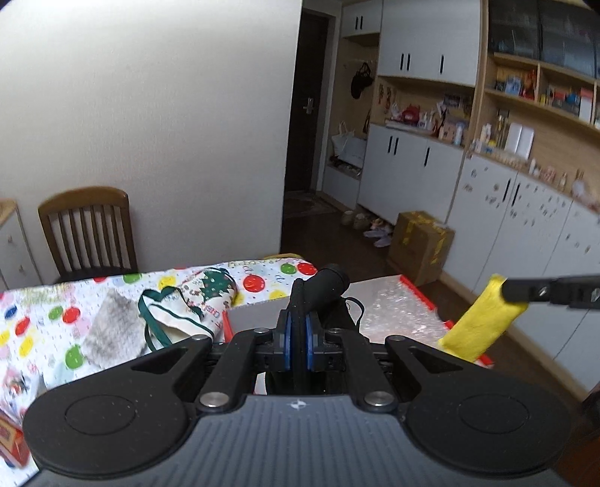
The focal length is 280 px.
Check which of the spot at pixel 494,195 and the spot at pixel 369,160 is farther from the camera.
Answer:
The spot at pixel 369,160.
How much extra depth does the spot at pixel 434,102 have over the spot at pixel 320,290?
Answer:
1.82 m.
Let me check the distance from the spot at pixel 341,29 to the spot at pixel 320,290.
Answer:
3.19 m.
